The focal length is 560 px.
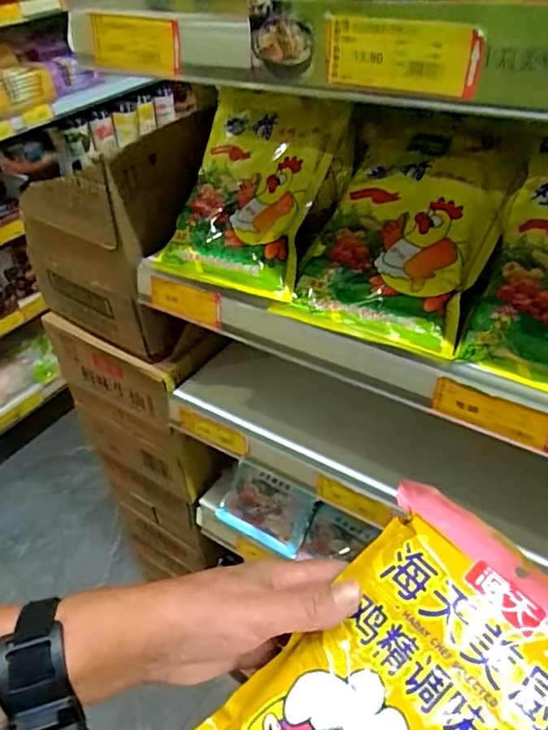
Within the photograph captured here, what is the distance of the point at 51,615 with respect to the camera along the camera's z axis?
0.324m

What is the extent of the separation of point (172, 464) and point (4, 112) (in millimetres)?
1175

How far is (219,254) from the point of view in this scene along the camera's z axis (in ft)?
1.862

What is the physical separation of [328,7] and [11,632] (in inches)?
16.18

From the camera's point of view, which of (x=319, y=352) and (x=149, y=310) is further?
(x=149, y=310)

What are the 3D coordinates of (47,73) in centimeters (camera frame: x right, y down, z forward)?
(-60.3, -77.7, 150.0)

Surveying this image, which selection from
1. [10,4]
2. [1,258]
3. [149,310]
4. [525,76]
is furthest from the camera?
[1,258]

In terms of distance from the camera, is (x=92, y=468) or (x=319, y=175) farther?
(x=92, y=468)

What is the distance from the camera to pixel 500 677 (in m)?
0.311

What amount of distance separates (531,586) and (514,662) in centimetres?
4.5

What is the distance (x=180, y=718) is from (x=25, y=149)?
1.560 meters

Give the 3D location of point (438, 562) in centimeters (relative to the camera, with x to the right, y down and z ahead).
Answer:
(10.0, 12.0, 34.3)

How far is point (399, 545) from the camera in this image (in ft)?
1.167

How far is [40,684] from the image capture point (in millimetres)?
303

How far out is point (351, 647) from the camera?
0.340m

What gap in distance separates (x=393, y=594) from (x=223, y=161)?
458 mm

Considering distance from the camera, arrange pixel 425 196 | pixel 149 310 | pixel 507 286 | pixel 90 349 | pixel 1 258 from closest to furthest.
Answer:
pixel 507 286, pixel 425 196, pixel 149 310, pixel 90 349, pixel 1 258

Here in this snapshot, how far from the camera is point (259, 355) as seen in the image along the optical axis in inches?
30.89

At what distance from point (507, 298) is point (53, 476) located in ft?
5.453

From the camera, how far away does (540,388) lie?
440 millimetres

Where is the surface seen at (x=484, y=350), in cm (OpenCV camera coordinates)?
(17.2, -1.2, 45.8)

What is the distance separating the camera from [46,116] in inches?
61.68

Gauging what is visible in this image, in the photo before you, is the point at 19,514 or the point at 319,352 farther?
the point at 19,514
